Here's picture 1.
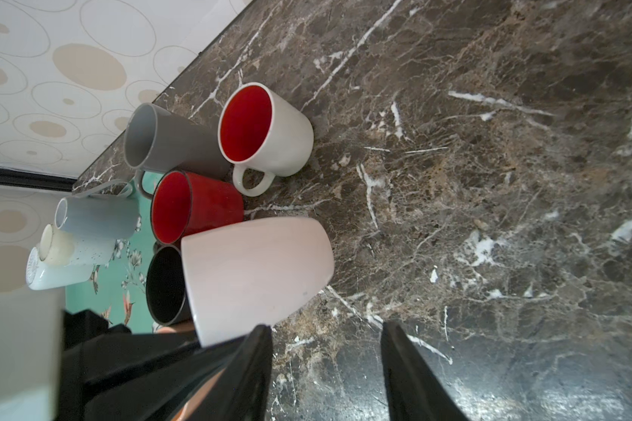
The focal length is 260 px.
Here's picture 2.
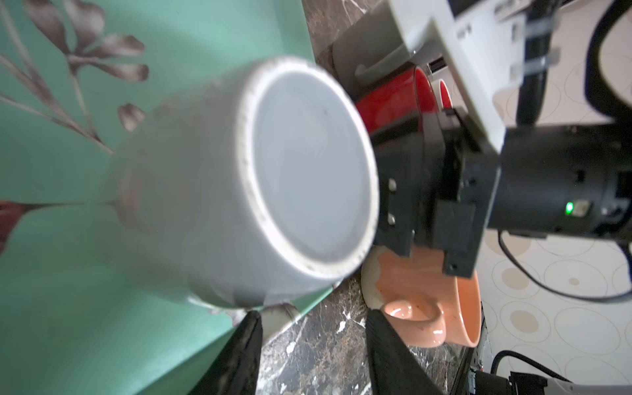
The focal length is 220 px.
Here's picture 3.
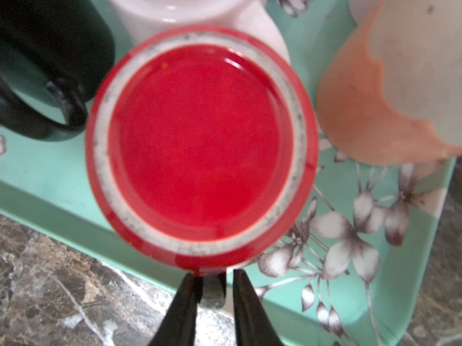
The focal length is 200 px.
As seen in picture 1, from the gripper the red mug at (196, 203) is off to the left.
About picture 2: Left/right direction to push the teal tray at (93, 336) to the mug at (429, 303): right.
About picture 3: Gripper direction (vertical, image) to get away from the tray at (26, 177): down.
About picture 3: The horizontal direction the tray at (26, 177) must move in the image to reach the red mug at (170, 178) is right.
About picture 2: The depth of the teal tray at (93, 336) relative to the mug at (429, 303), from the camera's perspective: closer.
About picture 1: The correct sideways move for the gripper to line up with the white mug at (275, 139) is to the left.
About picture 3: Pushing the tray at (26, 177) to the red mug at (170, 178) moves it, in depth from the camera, closer
